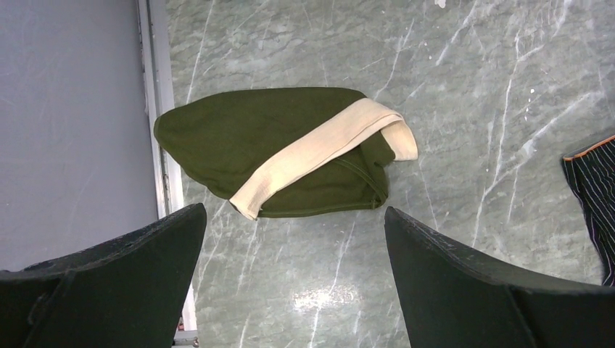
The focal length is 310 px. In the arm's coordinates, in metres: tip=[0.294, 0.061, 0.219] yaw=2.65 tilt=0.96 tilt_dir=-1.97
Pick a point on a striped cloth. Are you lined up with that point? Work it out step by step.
Striped cloth: at (588, 164)
Spot straight below the gripper: (325, 204)
Gap right in the picture ≈ 0.269 m
Gap up in the picture ≈ 0.043 m
Picture right, in the arm's axes = (cos(yaw), sin(yaw)) = (cos(2.65), sin(2.65)) = (-0.882, 0.472)
Picture up, in the arm's axes = (-sin(yaw), cos(yaw)) = (-0.472, -0.882)
Move = gap right × picture right + gap up × picture up = 0.269 × (-0.882, 0.472) + 0.043 × (-0.472, -0.882) = (-0.258, 0.089) m
Target = tip + move = (0.294, 0.061) + (-0.258, 0.089) = (0.036, 0.150) m
Length of the move = √((-0.258)² + 0.089²) = 0.273 m
Lined up (within 0.02 m)? 0.273 ≥ 0.02, so no
